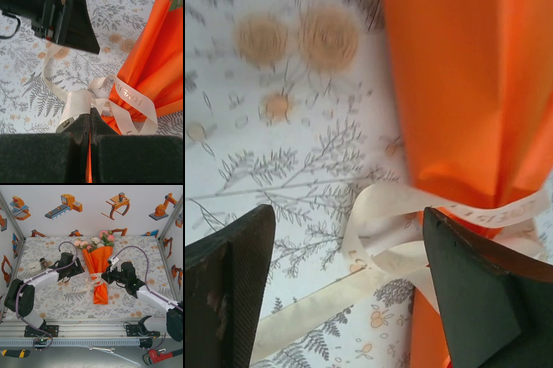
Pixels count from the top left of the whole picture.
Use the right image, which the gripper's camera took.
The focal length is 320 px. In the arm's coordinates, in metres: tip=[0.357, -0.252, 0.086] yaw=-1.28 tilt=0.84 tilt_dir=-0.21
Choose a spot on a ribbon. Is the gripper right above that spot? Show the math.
Ribbon: pixel (389, 212)
Going straight down, the gripper lands at: (296, 185)
Gap right in the picture ~ 0.070 m
Gap up in the picture ~ -0.027 m
Picture right, in the arm's axes = (cos(yaw), sin(yaw)) = (cos(-1.28), sin(-1.28)) = (0.287, -0.958)
Picture up, in the arm's axes = (-sin(yaw), cos(yaw)) = (0.958, 0.287)
Move = gap right * picture right + gap up * picture up = 0.070 * (0.287, -0.958) + (-0.027) * (0.958, 0.287) = (-0.006, -0.075) m
New position = tip + move = (0.357, -0.252) + (-0.006, -0.075) = (0.351, -0.327) m
Distance to move = sqrt((-0.006)**2 + (-0.075)**2) = 0.075 m
Lined up (within 0.02 m)? 0.075 >= 0.02, so no
